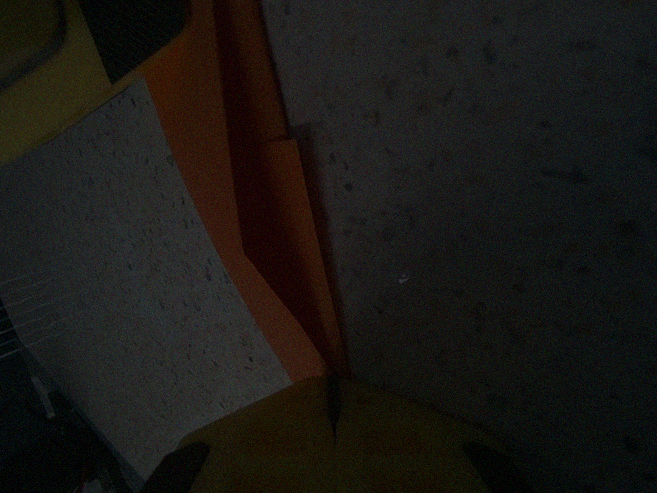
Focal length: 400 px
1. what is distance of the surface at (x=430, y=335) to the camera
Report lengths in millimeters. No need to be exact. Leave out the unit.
71
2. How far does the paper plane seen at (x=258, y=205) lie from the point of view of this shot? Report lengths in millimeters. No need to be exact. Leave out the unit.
84
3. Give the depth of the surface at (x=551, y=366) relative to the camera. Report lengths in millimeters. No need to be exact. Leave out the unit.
58
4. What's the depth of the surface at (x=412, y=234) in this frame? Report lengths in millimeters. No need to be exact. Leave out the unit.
66
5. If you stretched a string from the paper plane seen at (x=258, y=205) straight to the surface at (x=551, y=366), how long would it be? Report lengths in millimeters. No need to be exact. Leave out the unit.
60
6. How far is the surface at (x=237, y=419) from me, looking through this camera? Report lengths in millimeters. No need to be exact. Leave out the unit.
70
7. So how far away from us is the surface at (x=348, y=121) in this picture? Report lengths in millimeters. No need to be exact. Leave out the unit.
67
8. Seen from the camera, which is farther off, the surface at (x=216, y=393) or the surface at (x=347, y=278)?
surface at (x=216, y=393)
